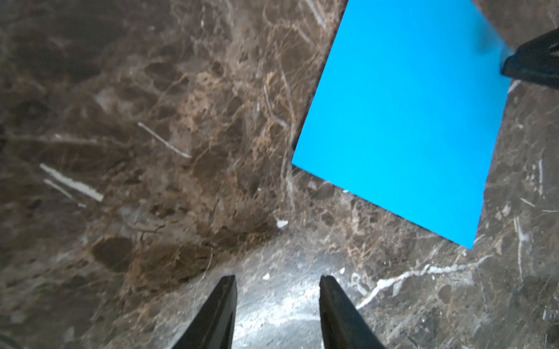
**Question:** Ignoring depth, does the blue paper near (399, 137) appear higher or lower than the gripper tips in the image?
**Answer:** In the image, the blue paper near (399, 137) appears higher than the gripper tips.

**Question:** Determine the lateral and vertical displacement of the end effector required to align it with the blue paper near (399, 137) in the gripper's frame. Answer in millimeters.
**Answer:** Move 94 millimeters right and 44 millimeters up.

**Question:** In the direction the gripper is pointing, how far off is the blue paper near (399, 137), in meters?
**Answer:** 0.083 meters.

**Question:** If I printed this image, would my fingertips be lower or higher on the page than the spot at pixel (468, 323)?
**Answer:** In the image, the fingertips appear higher than the spot at pixel (468, 323).

